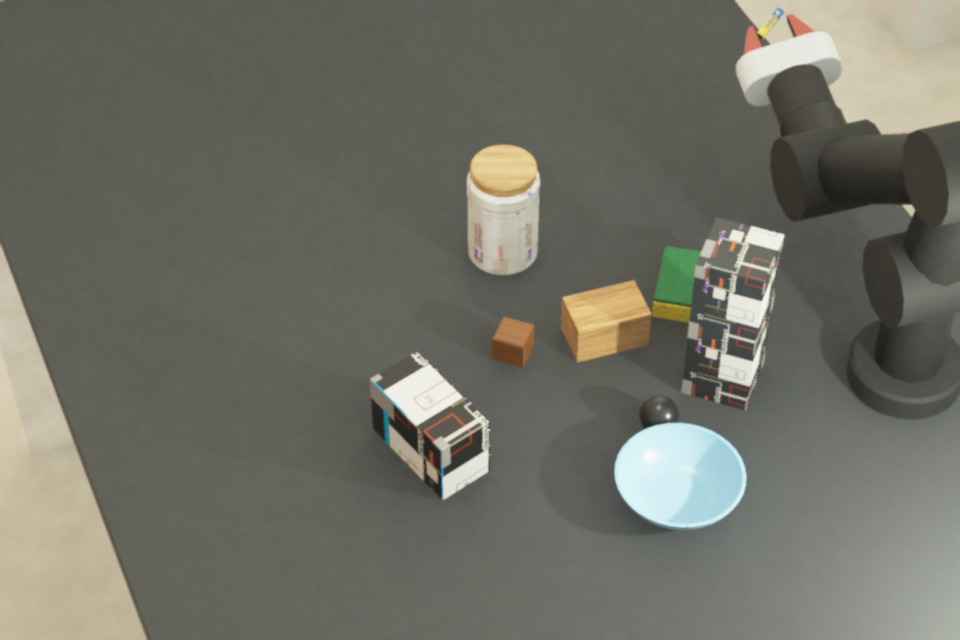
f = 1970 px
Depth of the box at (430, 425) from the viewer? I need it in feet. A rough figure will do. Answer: 7 feet
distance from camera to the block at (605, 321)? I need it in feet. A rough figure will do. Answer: 7 feet
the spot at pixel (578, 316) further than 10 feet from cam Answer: no
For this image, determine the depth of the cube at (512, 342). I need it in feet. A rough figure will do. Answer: 7 feet
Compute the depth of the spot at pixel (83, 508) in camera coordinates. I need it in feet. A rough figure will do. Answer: 11 feet
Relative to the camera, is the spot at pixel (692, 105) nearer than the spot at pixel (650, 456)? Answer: no
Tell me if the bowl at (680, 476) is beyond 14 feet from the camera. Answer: no
